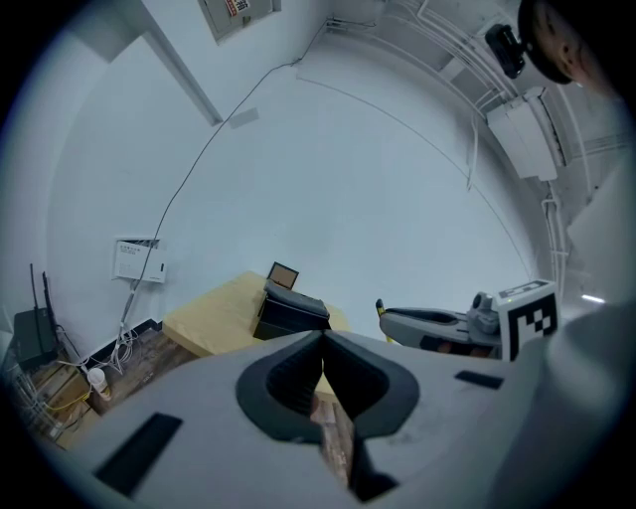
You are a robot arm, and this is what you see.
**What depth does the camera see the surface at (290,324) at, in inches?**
Around 19.0 inches.

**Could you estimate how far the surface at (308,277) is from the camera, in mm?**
Around 848 millimetres.

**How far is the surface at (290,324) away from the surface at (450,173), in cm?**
Around 151.7 centimetres.

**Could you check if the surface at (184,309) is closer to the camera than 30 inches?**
Yes.

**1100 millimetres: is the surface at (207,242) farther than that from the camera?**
No.

